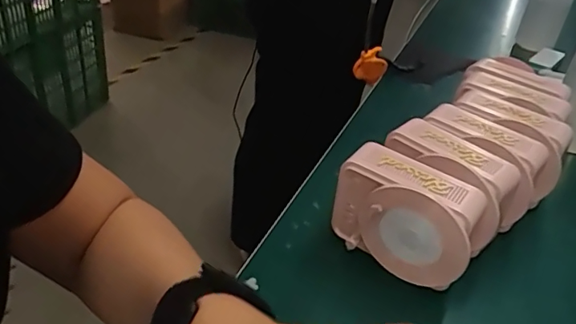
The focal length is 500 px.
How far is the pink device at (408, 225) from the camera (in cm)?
46.7
